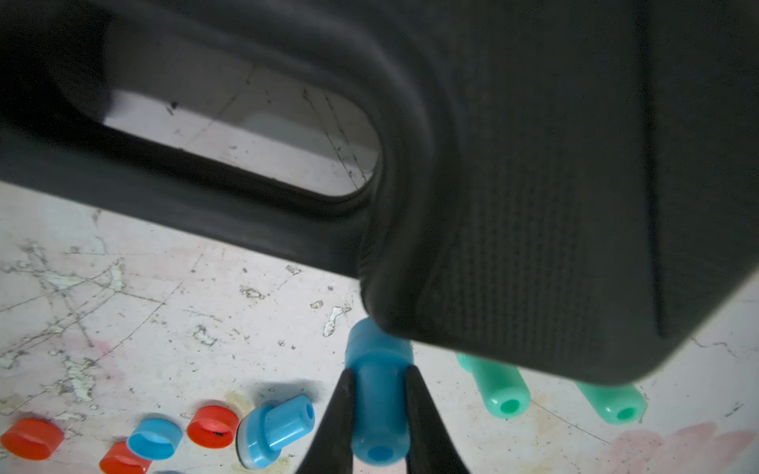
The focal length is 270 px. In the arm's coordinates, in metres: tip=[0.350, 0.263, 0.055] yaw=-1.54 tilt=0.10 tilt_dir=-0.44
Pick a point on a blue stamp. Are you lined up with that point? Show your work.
Blue stamp: at (378, 414)
Going straight down, the gripper lands at: (377, 382)
Offset right in the image ≈ -0.001 m
Offset up in the image ≈ 0.008 m (measured parallel to the ground, though from here the point appears below the landing spot)
Image right, in the arm's axes = (cos(yaw), sin(yaw)) = (cos(-1.54), sin(-1.54)) = (0.031, -1.000)
Image up, in the arm's axes = (-sin(yaw), cos(yaw)) = (1.000, 0.031)
Move = offset right · image right + offset up · image up = -0.001 · (0.031, -1.000) + 0.008 · (1.000, 0.031) = (0.008, 0.001) m
New position = tip + move = (0.350, 0.263) + (0.008, 0.001) = (0.358, 0.264) m
Length of the move = √(0.008² + 0.001²) = 0.008 m
Lined up (within 0.02 m)? 0.008 < 0.02, so yes
